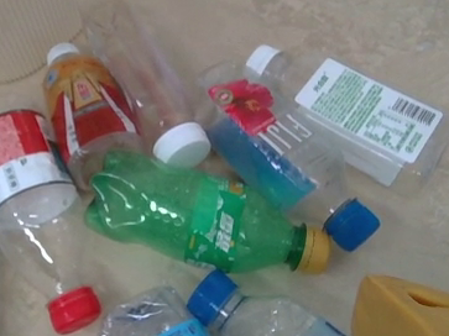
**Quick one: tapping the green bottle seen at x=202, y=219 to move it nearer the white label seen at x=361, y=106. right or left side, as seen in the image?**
left

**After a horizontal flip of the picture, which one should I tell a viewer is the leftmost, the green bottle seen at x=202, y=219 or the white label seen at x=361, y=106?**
the white label

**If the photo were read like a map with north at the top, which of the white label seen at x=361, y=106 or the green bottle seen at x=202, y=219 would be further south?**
the green bottle

